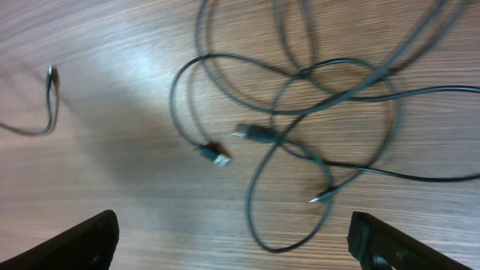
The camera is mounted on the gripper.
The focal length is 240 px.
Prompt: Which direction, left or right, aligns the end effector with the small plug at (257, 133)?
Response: Right

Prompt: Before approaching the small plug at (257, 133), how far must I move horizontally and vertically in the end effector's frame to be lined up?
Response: 1.9 centimeters right, then 3.1 centimeters down

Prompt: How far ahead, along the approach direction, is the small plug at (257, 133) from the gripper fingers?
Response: 15.4 centimeters

